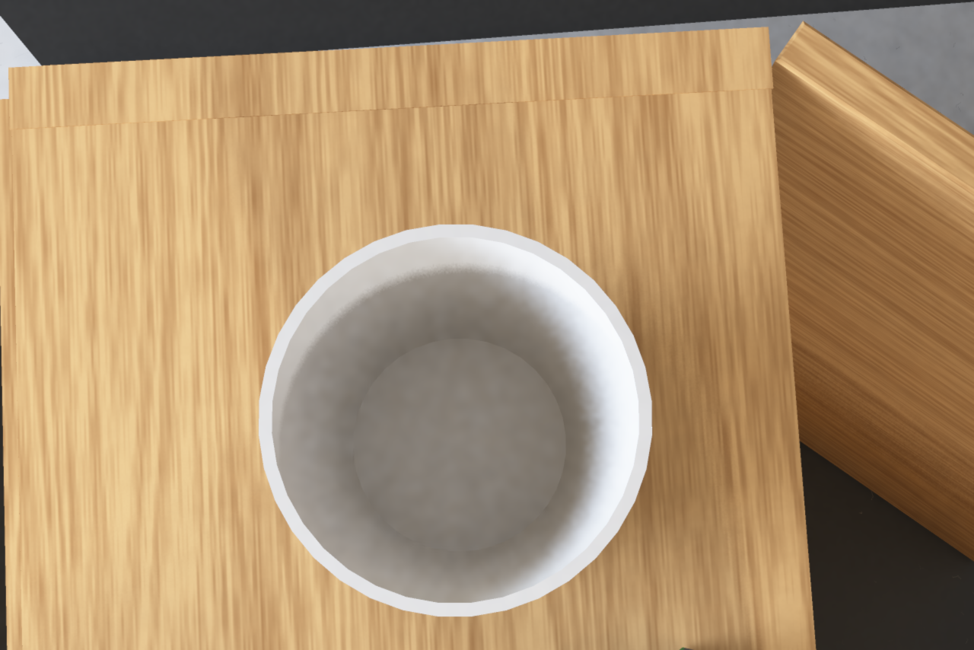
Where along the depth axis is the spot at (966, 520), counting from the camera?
Roughly 92.1 cm from the viewpoint.

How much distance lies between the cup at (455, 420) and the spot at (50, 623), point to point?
Roughly 11.9 cm in a straight line.

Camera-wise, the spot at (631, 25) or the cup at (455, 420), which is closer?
Looks like the cup at (455, 420).

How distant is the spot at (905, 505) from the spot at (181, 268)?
roughly 57.4 cm

